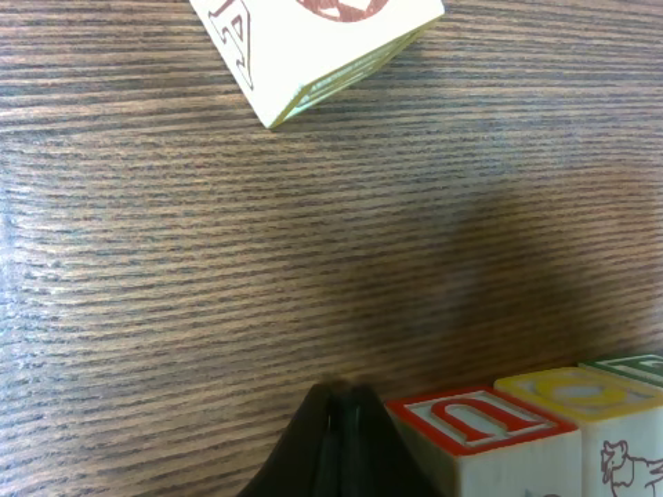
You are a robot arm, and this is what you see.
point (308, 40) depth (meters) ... 0.07
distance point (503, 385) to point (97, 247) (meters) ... 0.10
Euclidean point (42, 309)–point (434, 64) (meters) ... 0.10
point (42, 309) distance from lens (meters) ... 0.08
